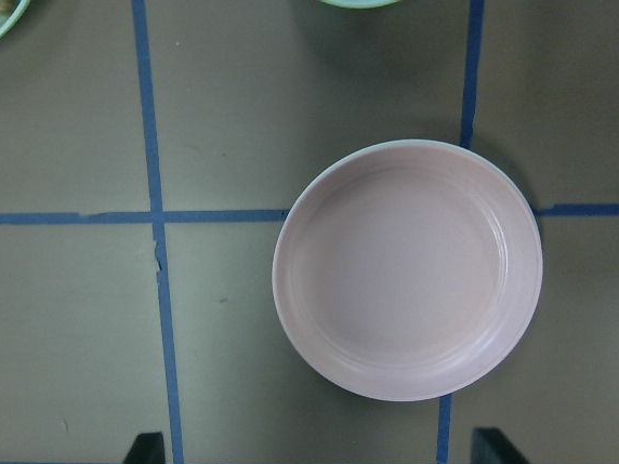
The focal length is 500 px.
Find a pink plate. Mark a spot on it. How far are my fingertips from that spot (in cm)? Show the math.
Where the fingertips would meet: at (314, 441), depth ≈ 16.0 cm
Pink plate: at (408, 260), depth ≈ 39.5 cm
Ahead = object depth - fingertip depth = 39.5 - 16.0 = 23.5 cm
Right of the fingertips ≈ 9.2 cm
Down from the fingertips ≈ -5.9 cm
Distance = √(ahead² + right² + down²) = √(23.5² + 9.2² + (-5.9)²) = 25.9 cm
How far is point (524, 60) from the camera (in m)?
0.36
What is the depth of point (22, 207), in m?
0.41
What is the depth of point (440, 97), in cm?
36.9
